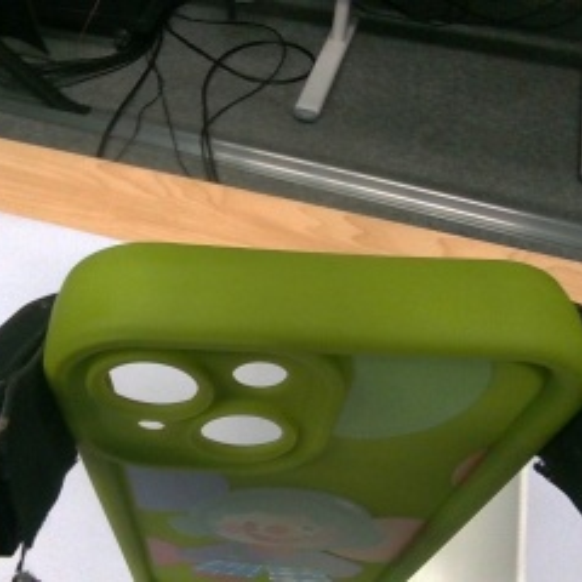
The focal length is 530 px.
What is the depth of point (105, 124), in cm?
143.3
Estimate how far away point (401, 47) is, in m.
1.613
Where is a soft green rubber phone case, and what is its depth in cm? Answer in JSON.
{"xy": [311, 398], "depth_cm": 7.4}
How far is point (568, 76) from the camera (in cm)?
152.1
